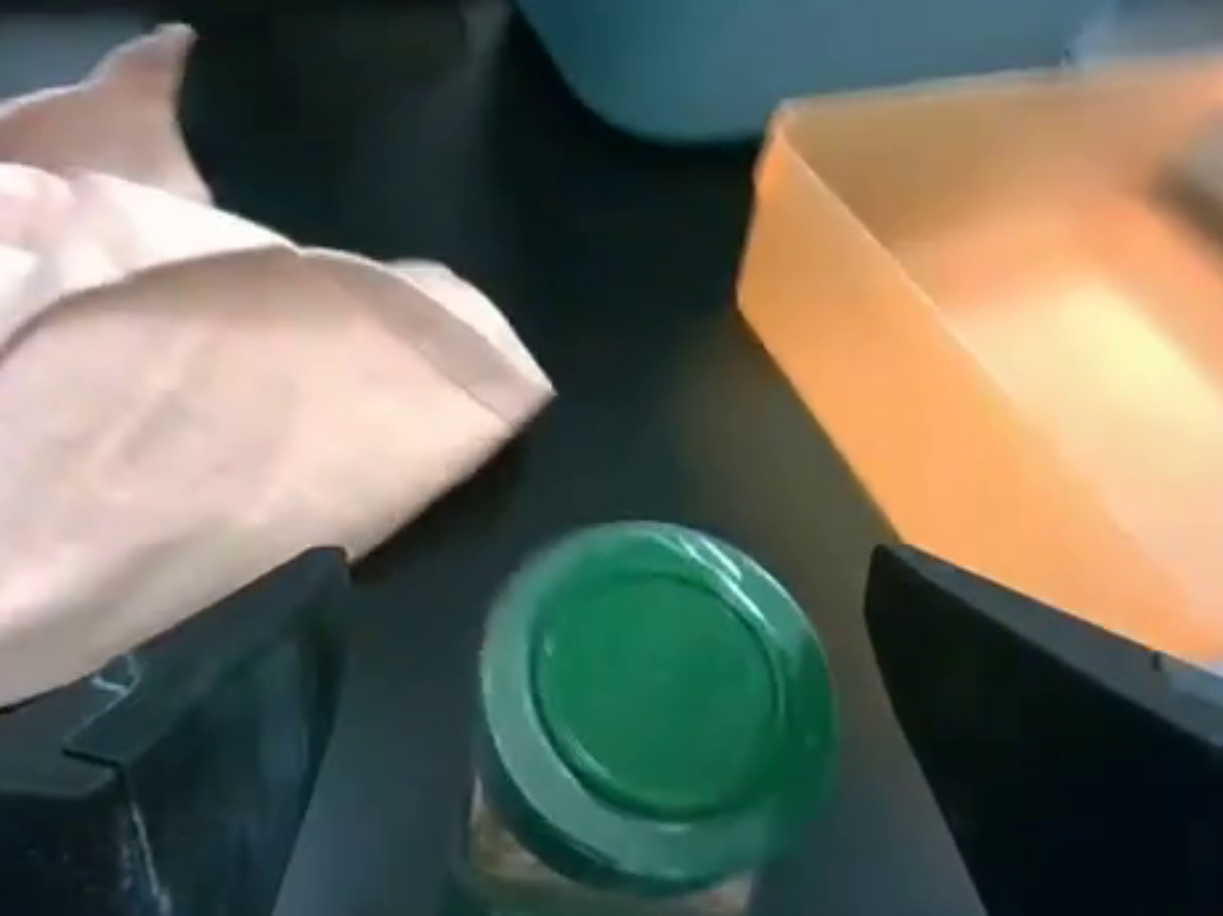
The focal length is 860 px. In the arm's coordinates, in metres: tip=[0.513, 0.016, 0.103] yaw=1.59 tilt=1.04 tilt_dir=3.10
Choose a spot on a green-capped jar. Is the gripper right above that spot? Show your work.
Green-capped jar: pixel (656, 702)
Going straight down, the gripper lands at: (628, 591)
Offset right in the picture ≈ 0.003 m
Offset up in the picture ≈ -0.014 m
Picture right, in the arm's axes = (cos(yaw), sin(yaw)) = (cos(1.59), sin(1.59)) = (-0.019, 1.000)
Picture up, in the arm's axes = (-sin(yaw), cos(yaw)) = (-1.000, -0.019)
Move = offset right · picture right + offset up · picture up = 0.003 · (-0.019, 1.000) + (-0.014) · (-1.000, -0.019) = (0.014, 0.003) m
Target = tip + move = (0.513, 0.016) + (0.014, 0.003) = (0.527, 0.019) m
Length of the move = √(0.014² + 0.003²) = 0.014 m
Lined up (within 0.02 m)? 0.014 < 0.02, so yes
